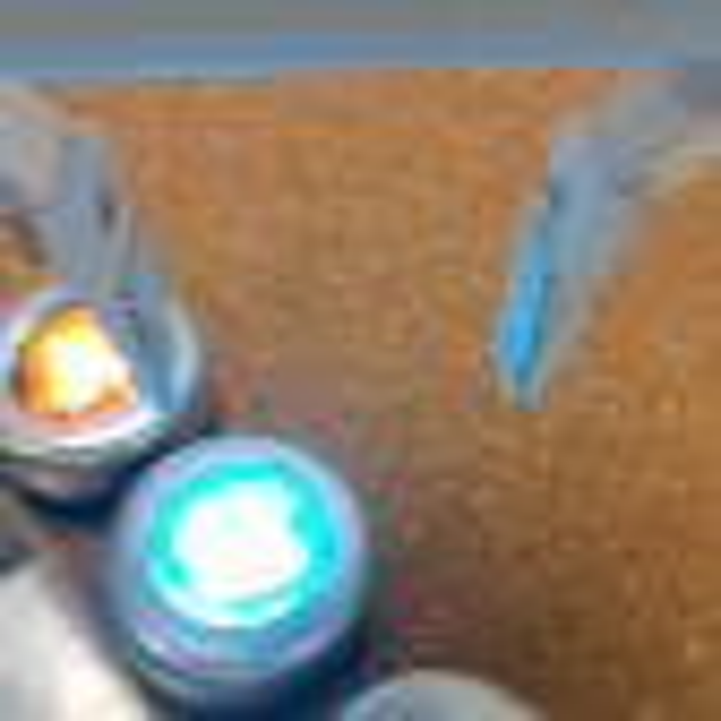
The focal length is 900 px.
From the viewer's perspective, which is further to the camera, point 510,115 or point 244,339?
point 510,115

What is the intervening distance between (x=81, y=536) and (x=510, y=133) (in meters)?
0.230

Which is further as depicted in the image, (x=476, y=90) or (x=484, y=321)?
(x=476, y=90)

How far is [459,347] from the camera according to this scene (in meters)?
0.311

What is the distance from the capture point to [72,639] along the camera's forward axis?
0.255 m

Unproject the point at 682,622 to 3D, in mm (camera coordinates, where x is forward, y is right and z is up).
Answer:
(259, 89, -74)

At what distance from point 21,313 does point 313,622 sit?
0.412ft

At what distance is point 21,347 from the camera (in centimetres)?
25.5

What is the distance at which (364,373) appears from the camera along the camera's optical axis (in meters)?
0.304

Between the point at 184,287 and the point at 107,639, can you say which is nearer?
the point at 107,639

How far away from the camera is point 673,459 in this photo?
11.35 inches

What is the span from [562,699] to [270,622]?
0.087 m

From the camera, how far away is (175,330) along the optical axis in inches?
10.58

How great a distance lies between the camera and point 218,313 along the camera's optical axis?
1.040 feet

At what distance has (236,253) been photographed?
1.093 feet

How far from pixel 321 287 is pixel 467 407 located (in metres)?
0.070

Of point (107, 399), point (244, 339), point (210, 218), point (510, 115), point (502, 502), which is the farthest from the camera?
point (510, 115)

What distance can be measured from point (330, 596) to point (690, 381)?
154 millimetres

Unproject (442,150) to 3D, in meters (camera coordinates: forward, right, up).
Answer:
(0.366, 0.030, 0.086)

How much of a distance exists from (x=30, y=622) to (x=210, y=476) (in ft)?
0.247

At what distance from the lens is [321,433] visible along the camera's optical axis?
29.0cm

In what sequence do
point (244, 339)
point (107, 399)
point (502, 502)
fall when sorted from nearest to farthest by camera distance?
point (107, 399) < point (502, 502) < point (244, 339)

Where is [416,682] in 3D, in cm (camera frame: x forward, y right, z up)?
(21.3, 1.1, -7.5)
